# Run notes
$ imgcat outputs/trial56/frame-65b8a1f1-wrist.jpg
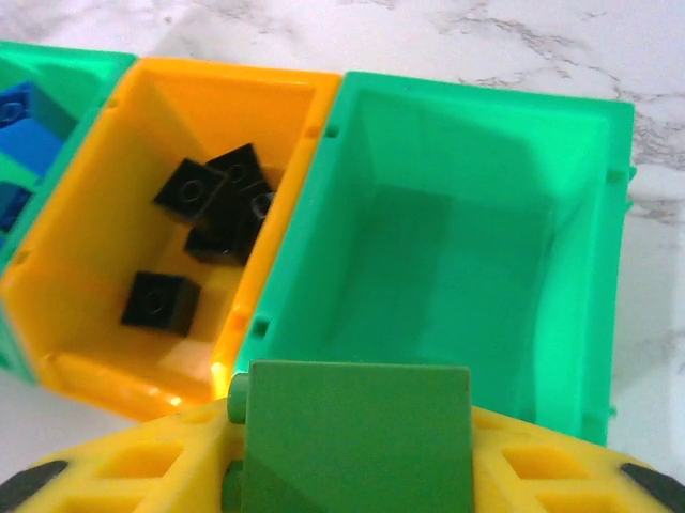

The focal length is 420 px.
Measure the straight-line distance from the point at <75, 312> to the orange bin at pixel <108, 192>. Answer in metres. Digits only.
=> 0.064
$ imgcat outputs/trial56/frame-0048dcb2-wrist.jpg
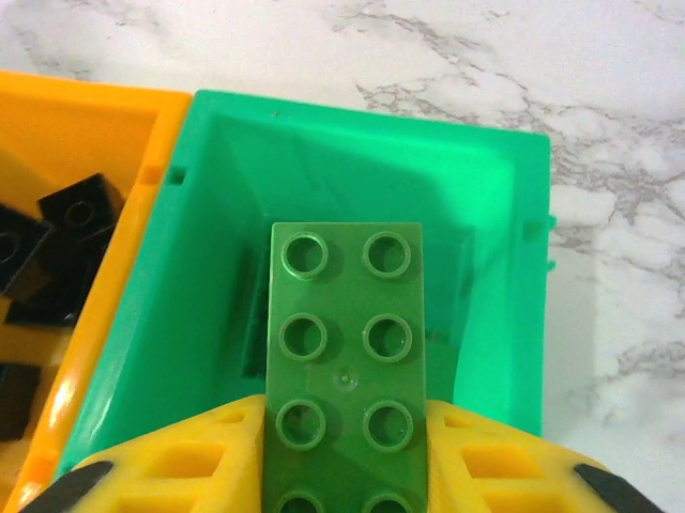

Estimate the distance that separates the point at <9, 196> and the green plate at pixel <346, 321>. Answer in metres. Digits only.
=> 0.206
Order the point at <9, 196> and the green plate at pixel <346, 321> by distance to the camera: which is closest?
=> green plate at pixel <346, 321>
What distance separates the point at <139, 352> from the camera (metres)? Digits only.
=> 0.119
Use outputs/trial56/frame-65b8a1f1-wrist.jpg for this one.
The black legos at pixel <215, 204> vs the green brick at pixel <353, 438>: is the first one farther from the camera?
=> Yes
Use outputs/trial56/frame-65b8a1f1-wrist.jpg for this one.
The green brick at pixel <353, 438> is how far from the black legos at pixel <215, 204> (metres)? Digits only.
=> 0.176
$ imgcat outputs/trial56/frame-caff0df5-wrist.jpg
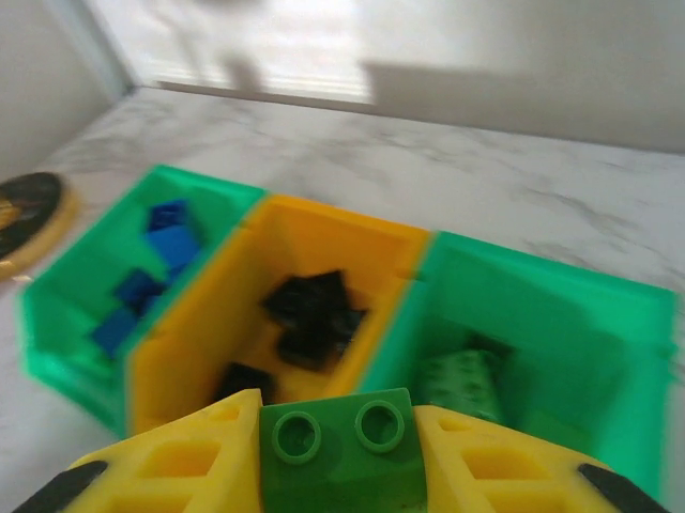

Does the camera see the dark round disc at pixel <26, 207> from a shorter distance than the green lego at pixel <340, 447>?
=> No
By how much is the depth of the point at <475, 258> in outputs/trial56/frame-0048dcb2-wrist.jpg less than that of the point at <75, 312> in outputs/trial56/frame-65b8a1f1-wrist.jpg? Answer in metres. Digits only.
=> 0.043
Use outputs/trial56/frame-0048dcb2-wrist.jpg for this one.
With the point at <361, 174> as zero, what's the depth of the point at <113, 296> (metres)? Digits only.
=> -0.033
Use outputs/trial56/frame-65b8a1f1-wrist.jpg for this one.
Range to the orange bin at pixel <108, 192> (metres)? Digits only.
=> 0.218
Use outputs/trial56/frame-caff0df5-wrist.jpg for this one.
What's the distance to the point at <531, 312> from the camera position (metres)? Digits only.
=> 0.240
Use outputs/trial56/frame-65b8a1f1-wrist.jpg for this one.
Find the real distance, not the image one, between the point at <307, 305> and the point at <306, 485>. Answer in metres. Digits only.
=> 0.118
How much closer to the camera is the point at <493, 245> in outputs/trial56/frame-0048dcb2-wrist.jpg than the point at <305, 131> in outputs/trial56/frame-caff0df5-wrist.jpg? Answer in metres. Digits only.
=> 0.332
